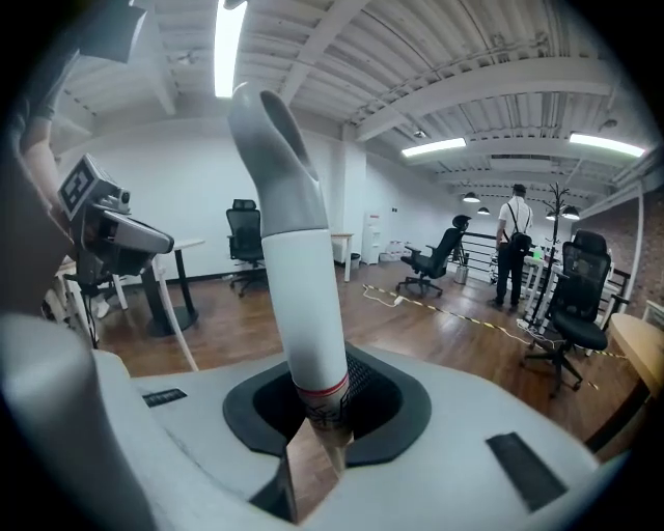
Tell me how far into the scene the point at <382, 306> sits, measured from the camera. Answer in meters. Its depth is about 2.979 m.
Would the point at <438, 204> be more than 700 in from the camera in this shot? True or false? false
